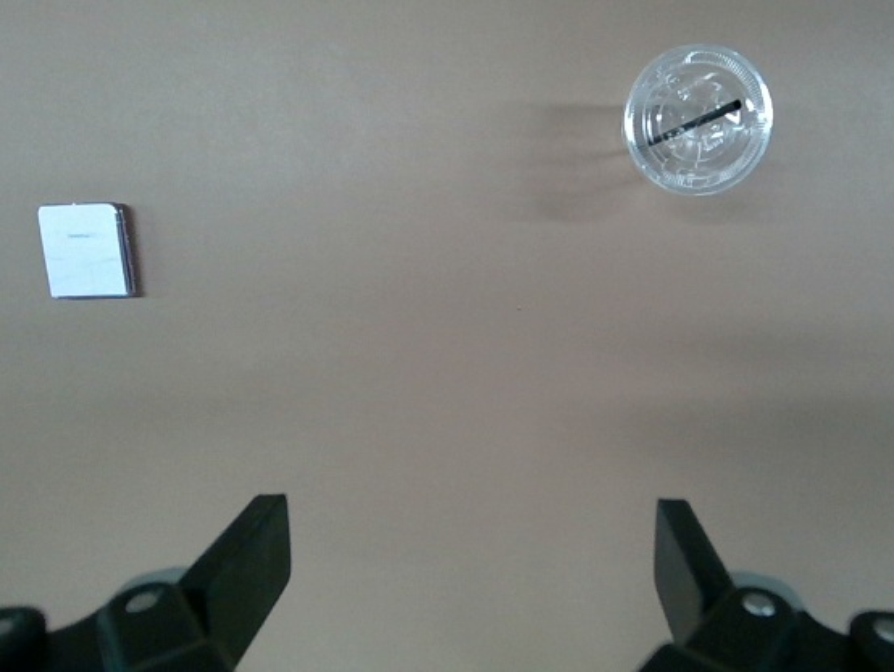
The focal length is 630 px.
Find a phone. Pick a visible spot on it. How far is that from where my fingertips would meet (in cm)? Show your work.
Where the fingertips would meet: at (479, 514), depth ≈ 16.4 cm
Phone: at (86, 251), depth ≈ 56.1 cm
Forward = object depth - fingertip depth = 56.1 - 16.4 = 39.7 cm
Right of the fingertips ≈ -38.3 cm
Down from the fingertips ≈ -9.2 cm
Distance = sqrt(forward^2 + right^2 + down^2) = sqrt(39.7^2 + (-38.3)^2 + (-9.2)^2) = 55.9 cm
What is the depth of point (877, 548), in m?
0.607
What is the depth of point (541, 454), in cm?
60.0
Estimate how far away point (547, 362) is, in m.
0.586
